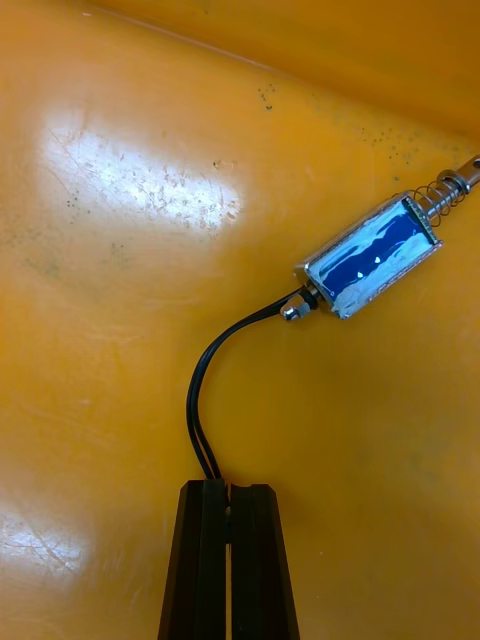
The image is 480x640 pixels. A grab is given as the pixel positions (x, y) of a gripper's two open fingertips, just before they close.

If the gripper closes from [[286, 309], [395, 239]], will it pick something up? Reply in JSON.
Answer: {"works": false, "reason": "too_narrow"}

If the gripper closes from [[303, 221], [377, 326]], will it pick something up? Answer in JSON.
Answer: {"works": true}

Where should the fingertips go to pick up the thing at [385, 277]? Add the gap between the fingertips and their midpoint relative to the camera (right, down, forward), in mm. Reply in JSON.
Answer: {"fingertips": [[315, 196], [405, 322]], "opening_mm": 40, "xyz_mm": [34, -13, 101]}

